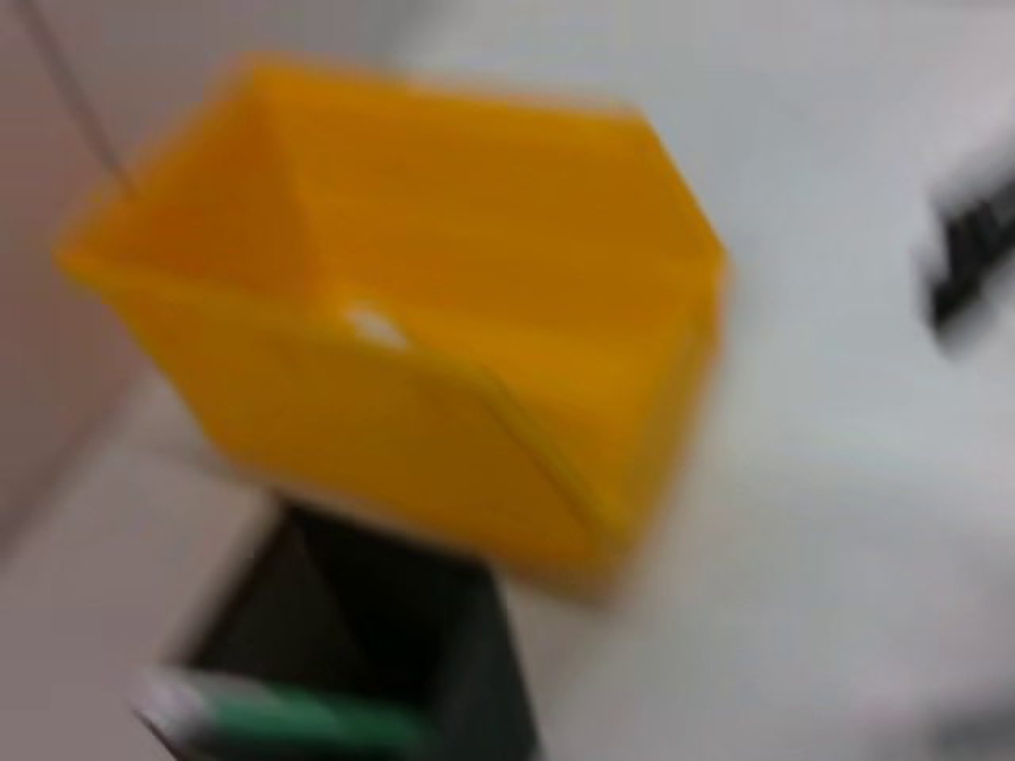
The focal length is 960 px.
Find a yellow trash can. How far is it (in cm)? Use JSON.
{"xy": [428, 305], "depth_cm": 47.9}
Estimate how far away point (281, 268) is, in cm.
46.1
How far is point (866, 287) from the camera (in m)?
0.46
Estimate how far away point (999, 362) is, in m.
0.42
